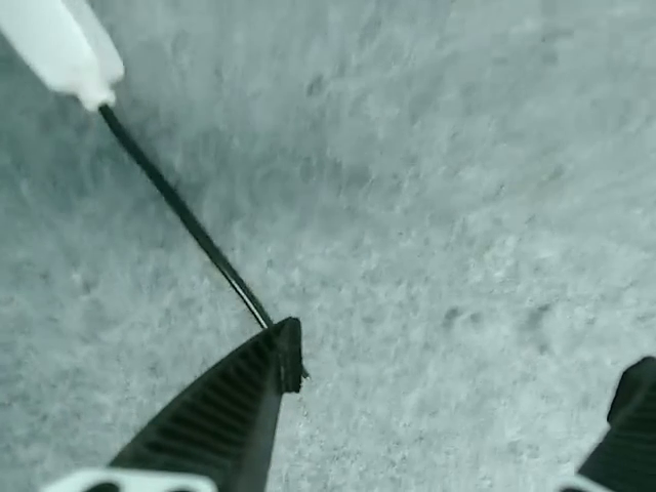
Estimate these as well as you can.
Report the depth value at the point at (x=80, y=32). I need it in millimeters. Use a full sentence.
In camera coordinates, the point at (x=80, y=32) has a depth of 141 mm.
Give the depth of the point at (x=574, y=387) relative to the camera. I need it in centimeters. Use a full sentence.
The distance between the lens and the point at (x=574, y=387) is 21 cm.
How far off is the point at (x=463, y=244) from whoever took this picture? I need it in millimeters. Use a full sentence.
Along the camera's viewing axis, the point at (x=463, y=244) is 192 mm out.
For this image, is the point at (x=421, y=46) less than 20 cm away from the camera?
Yes.
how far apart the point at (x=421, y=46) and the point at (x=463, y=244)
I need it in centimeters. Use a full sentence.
As the crow flies, the point at (x=421, y=46) to the point at (x=463, y=244) is 8 cm.
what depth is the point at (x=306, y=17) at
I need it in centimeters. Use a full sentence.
The distance from the camera to the point at (x=306, y=17) is 17 cm.
